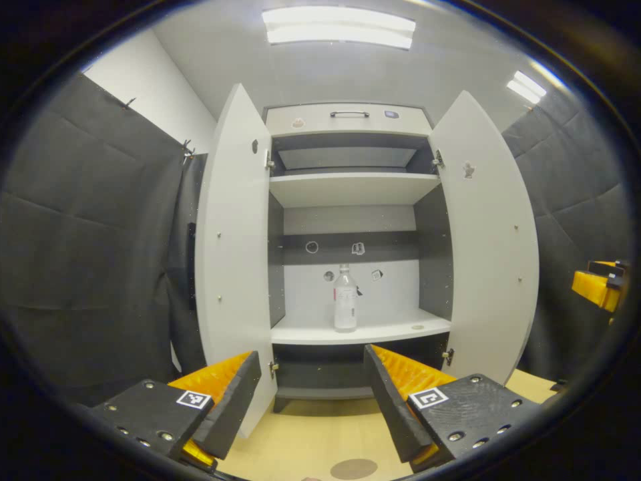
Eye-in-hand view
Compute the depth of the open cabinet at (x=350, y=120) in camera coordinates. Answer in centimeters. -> 55.7cm, roughly.
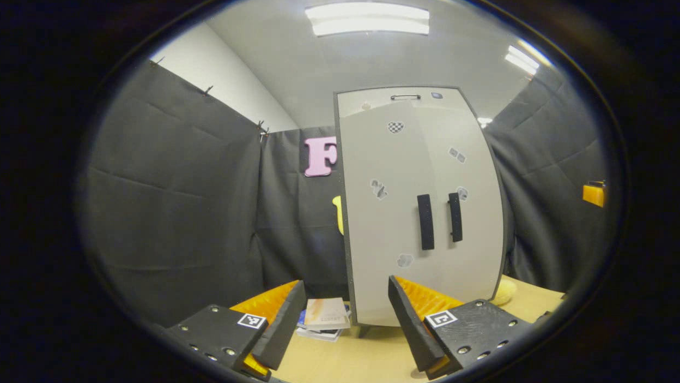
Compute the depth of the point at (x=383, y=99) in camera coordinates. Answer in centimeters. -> 57.1cm, roughly.
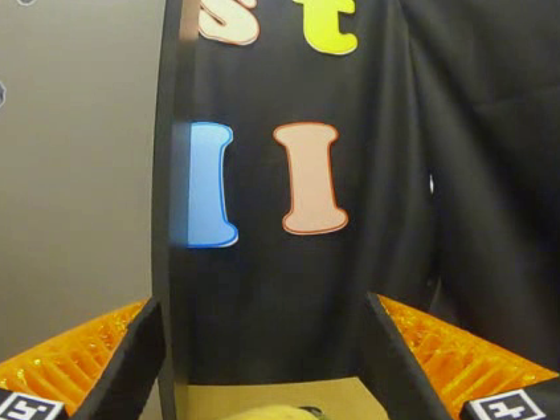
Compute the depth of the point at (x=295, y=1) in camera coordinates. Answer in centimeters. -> 100.7cm, roughly.
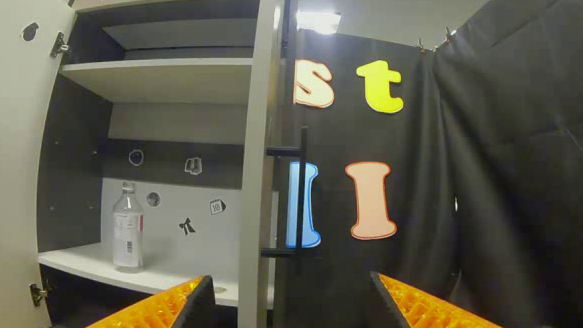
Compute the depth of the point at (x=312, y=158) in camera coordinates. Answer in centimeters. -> 106.0cm, roughly.
